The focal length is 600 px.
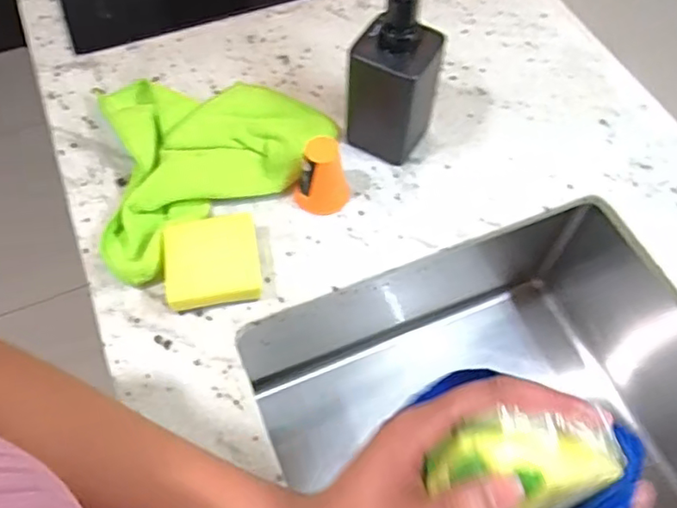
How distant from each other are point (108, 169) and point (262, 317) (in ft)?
0.751

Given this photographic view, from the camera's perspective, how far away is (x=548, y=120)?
0.634m

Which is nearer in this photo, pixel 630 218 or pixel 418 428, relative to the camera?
pixel 418 428

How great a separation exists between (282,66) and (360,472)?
1.695 ft

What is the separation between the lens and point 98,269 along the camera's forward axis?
53.8cm

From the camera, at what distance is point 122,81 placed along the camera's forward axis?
0.666 meters

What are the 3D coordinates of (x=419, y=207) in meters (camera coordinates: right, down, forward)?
(0.078, -0.044, 0.579)

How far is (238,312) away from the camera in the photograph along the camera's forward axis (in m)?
0.519

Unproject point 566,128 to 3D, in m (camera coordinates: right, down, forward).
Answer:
(0.238, -0.131, 0.629)

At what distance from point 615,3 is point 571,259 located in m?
0.409

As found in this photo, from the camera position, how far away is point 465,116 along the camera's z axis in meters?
0.636

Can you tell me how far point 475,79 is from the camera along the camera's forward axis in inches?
26.15

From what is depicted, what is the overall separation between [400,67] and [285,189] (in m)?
0.155

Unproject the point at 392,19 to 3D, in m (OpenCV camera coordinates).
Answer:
(0.044, -0.193, 0.495)

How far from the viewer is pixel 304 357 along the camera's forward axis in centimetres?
71.4

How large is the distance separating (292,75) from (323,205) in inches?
7.47

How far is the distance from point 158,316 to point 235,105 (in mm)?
239

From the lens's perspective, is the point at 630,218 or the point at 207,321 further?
the point at 630,218

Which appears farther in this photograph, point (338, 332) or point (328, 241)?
point (338, 332)

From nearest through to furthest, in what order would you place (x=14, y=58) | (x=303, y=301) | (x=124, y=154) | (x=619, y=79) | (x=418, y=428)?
(x=418, y=428) < (x=303, y=301) < (x=124, y=154) < (x=619, y=79) < (x=14, y=58)

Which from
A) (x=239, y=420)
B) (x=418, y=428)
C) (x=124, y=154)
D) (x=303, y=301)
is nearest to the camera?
(x=418, y=428)

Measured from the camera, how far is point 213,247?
0.517 m

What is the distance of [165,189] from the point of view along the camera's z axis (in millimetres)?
554
